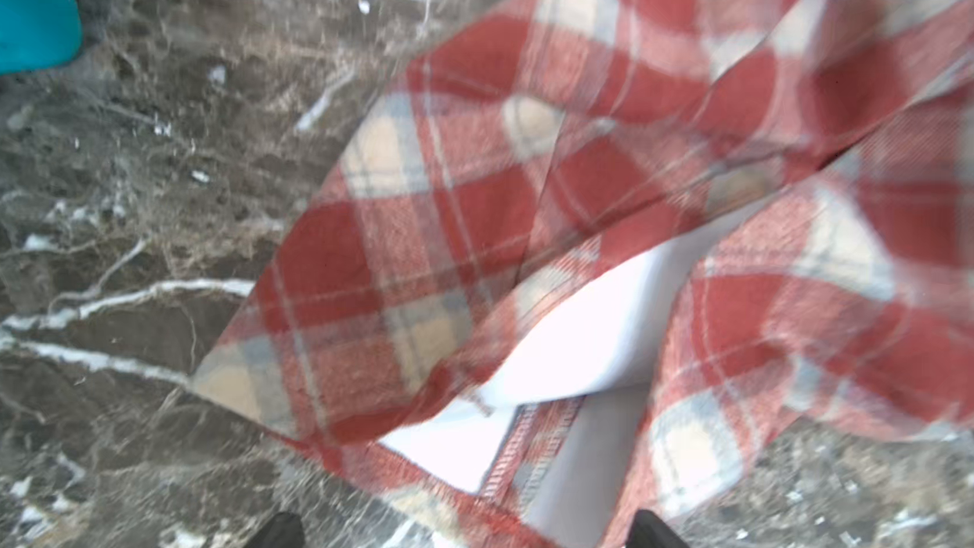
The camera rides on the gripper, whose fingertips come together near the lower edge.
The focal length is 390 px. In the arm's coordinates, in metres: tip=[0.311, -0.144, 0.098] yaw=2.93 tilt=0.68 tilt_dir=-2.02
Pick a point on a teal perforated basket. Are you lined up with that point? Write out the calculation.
Teal perforated basket: pixel (11, 28)
Spot straight below the gripper: (422, 470)
Error right in the picture: about -0.164 m
Error up in the picture: about 0.164 m
Picture right, in the arm's axes = (cos(yaw), sin(yaw)) = (cos(2.93), sin(2.93)) = (-0.978, 0.210)
Picture up, in the arm's axes = (-sin(yaw), cos(yaw)) = (-0.210, -0.978)
Move = error right * picture right + error up * picture up = -0.164 * (-0.978, 0.210) + 0.164 * (-0.210, -0.978) = (0.126, -0.195) m
Target = tip + move = (0.311, -0.144) + (0.126, -0.195) = (0.437, -0.339) m
Distance to move = sqrt(0.126^2 + (-0.195)^2) = 0.232 m
Lined up (within 0.02 m)? 0.232 >= 0.02, so no
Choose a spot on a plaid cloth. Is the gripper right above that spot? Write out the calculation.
Plaid cloth: pixel (646, 98)
Spot straight below the gripper: (422, 470)
Error right in the picture: about 0.116 m
Error up in the picture: about 0.178 m
Picture right, in the arm's axes = (cos(yaw), sin(yaw)) = (cos(2.93), sin(2.93)) = (-0.978, 0.210)
Picture up, in the arm's axes = (-sin(yaw), cos(yaw)) = (-0.210, -0.978)
Move = error right * picture right + error up * picture up = 0.116 * (-0.978, 0.210) + 0.178 * (-0.210, -0.978) = (-0.151, -0.150) m
Target = tip + move = (0.311, -0.144) + (-0.151, -0.150) = (0.160, -0.294) m
Distance to move = sqrt((-0.151)^2 + (-0.150)^2) = 0.213 m
Lined up (within 0.02 m)? 0.213 >= 0.02, so no
